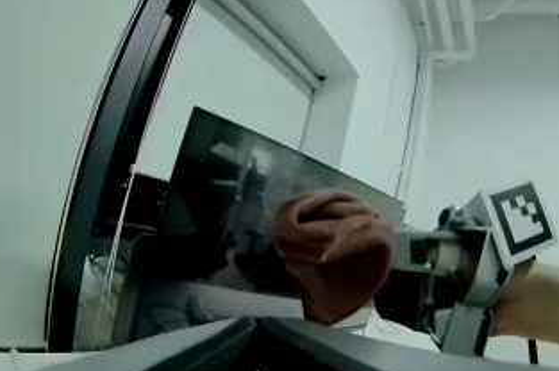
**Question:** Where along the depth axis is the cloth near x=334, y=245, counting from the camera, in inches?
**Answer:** 8.2 inches

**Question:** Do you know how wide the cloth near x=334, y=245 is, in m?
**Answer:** 0.093 meters

